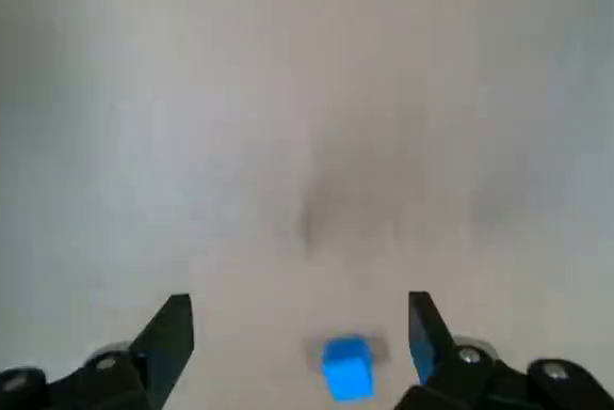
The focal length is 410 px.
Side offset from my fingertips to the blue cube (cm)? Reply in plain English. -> Roughly 1.9 cm right.
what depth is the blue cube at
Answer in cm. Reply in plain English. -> About 21.0 cm.
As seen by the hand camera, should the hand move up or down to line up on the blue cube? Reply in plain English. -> Head down to aim at the blue cube.
